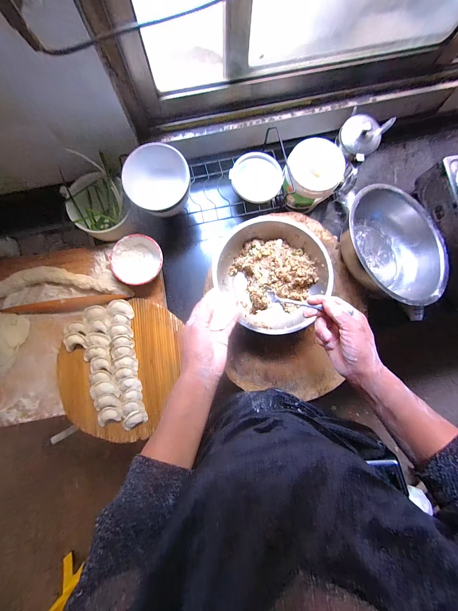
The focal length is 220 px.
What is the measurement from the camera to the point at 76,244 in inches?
23.32

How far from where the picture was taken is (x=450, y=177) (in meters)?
0.53

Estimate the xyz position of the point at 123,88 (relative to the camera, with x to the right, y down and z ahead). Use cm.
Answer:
(-19.3, -39.8, 41.1)

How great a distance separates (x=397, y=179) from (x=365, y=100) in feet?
0.73

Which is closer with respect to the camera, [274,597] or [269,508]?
[274,597]

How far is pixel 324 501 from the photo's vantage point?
20.1 centimetres

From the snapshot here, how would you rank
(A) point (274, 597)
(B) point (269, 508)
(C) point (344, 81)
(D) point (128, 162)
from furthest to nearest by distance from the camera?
(C) point (344, 81), (D) point (128, 162), (B) point (269, 508), (A) point (274, 597)

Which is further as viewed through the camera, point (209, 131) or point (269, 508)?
point (209, 131)

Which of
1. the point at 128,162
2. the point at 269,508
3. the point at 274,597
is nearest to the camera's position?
the point at 274,597

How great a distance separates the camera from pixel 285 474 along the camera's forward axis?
9.04 inches

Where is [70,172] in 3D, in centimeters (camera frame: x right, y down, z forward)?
(-37.0, -30.9, 52.3)

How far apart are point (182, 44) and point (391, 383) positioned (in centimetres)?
85.5

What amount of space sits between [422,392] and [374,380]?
1.45 metres

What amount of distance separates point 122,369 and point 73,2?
0.58 meters

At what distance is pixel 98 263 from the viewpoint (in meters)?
0.56

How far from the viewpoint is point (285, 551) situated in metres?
0.17

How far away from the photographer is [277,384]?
498 millimetres

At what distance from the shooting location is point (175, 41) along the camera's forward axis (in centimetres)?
54.6

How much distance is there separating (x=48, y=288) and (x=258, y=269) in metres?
0.51

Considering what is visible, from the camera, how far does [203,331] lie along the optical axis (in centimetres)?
33.0

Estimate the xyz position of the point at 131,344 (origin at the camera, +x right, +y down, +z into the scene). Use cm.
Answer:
(-22.7, 9.2, 52.4)

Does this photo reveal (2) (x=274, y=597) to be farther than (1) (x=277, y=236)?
No

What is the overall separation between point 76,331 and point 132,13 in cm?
56.7
